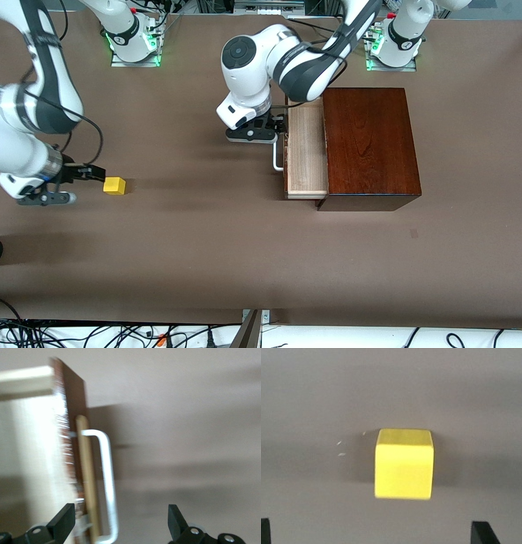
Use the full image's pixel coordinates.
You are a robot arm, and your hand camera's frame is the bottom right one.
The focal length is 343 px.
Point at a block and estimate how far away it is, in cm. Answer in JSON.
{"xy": [404, 464], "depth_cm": 28.6}
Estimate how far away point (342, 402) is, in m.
0.33
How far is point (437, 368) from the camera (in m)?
0.32
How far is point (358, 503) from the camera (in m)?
0.35
